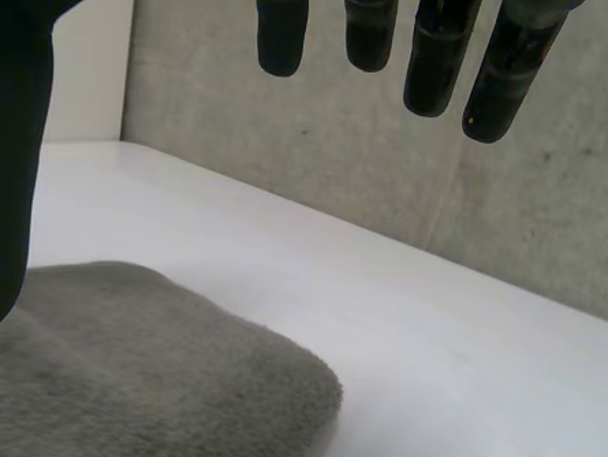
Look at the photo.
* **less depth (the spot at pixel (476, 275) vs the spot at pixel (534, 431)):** the spot at pixel (534, 431)
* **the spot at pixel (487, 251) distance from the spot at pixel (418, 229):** 8.8cm
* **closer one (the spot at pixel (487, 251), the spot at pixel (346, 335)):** the spot at pixel (346, 335)
